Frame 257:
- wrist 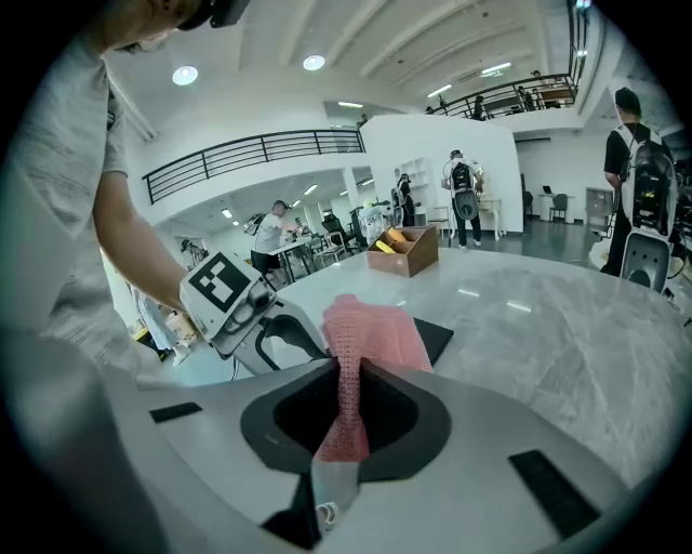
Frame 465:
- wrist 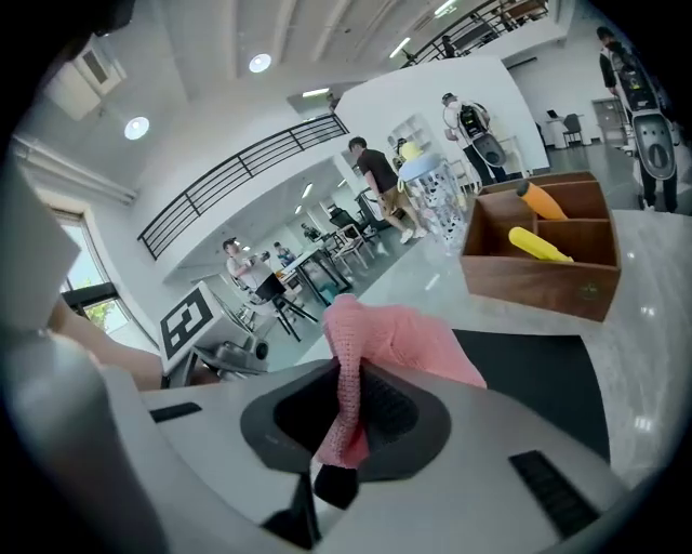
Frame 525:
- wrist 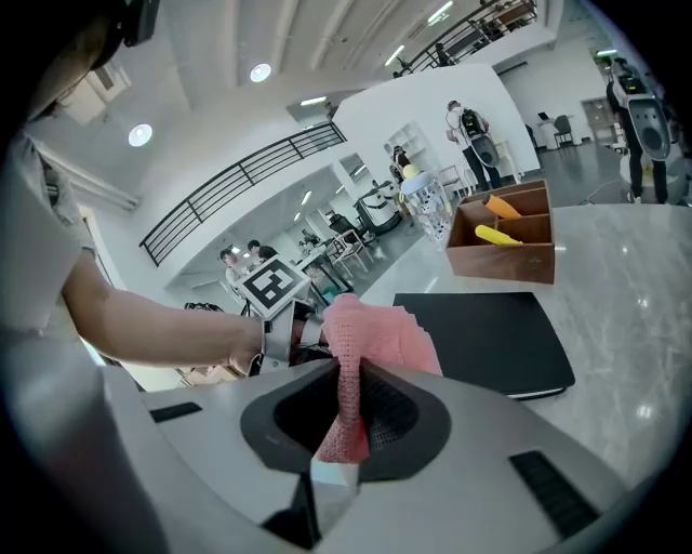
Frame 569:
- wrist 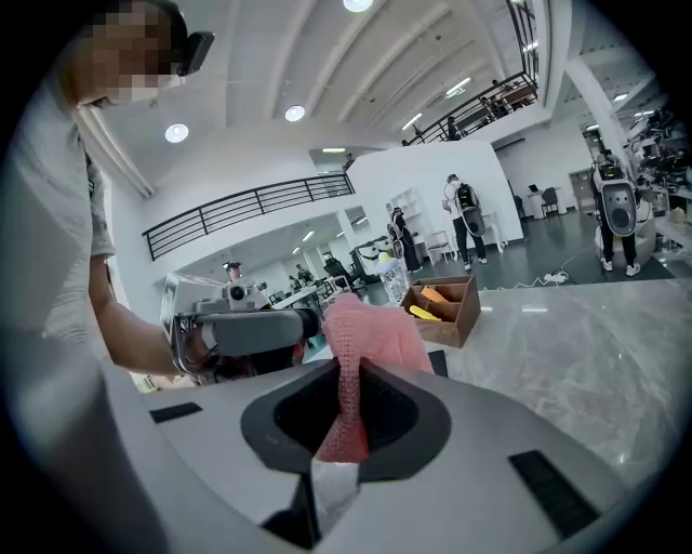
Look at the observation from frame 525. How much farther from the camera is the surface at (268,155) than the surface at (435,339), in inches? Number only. 119.8
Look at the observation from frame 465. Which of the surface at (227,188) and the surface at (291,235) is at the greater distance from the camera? surface at (291,235)
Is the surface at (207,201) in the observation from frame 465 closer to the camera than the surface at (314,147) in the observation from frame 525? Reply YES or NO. YES
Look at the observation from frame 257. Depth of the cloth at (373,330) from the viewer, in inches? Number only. 4.3
